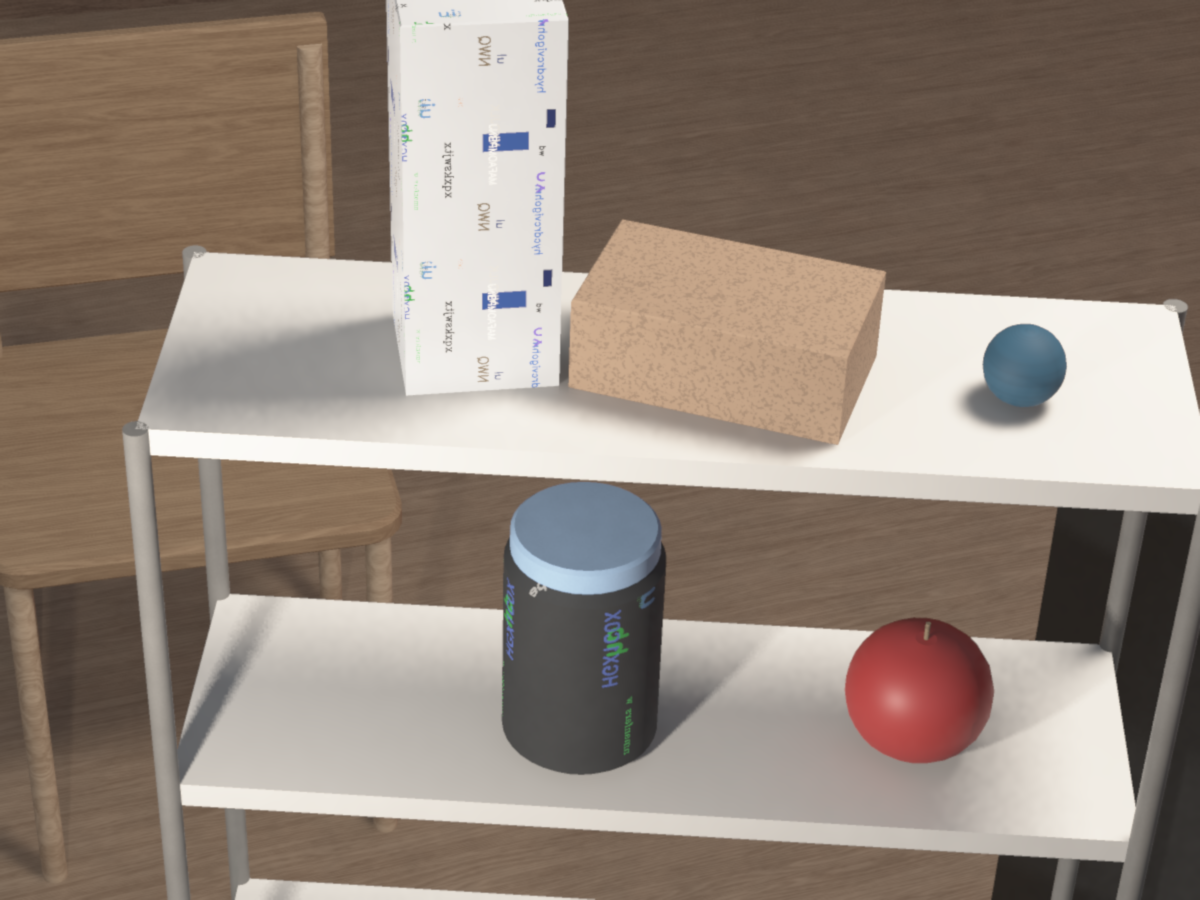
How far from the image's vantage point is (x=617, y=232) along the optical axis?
1282 mm

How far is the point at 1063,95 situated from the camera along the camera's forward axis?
178.69 inches

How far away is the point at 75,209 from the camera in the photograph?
293.2 centimetres

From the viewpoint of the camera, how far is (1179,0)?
190.62 inches

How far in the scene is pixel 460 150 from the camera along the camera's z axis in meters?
1.178

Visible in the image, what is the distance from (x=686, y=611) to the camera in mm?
3403

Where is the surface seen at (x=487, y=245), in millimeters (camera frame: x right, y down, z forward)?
(-52, -94, 1210)

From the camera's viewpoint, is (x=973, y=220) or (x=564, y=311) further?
(x=973, y=220)

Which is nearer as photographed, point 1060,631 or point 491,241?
point 491,241

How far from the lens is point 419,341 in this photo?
1235 mm

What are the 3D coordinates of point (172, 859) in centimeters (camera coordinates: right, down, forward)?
(-22.5, 21.5, 138.6)

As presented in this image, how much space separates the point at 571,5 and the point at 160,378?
3.580 meters

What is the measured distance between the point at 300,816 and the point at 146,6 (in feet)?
6.796

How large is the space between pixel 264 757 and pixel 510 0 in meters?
0.442

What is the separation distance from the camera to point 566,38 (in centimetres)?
115.2

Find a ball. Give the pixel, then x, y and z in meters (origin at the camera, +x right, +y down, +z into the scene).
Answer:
[1024, 365], at (0.199, -0.040, 1.235)

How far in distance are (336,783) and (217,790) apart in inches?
2.42

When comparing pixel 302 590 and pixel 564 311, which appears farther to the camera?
pixel 302 590
